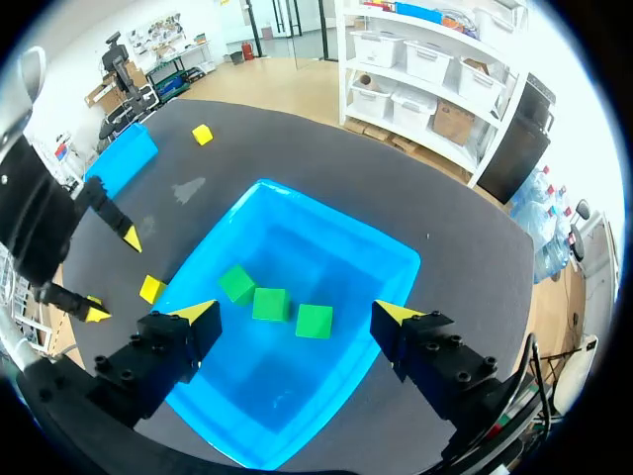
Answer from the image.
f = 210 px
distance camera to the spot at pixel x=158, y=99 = 89.7 inches
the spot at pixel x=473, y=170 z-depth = 39.4 inches
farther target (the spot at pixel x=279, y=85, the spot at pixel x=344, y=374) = The spot at pixel x=279, y=85
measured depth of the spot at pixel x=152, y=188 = 13.3 inches
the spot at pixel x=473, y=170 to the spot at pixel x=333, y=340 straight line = 57.1 inches
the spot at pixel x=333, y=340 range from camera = 7.3 inches
